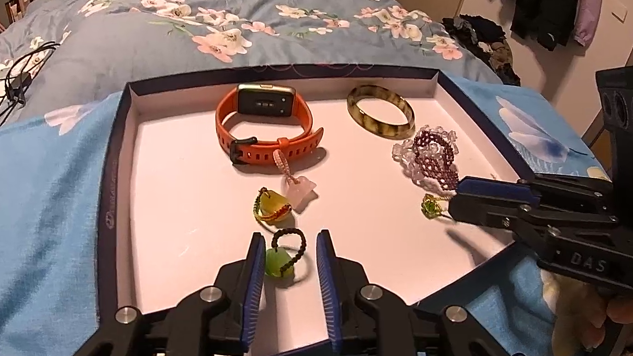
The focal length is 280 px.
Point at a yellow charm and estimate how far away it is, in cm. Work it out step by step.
Location: (272, 206)
Edges: (266, 222), (278, 193)
Apparent size = √((278 - 266)² + (222 - 193)²) = 31 px
Physical size ≈ 1.7 cm
Distance from the camera = focal length × physical size / apparent size = 280 × 1.7 / 31 = 15.4 cm
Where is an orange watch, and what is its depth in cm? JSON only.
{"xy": [249, 98], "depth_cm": 19.8}
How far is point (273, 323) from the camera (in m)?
0.117
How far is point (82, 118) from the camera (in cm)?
17.9
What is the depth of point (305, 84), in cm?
22.5
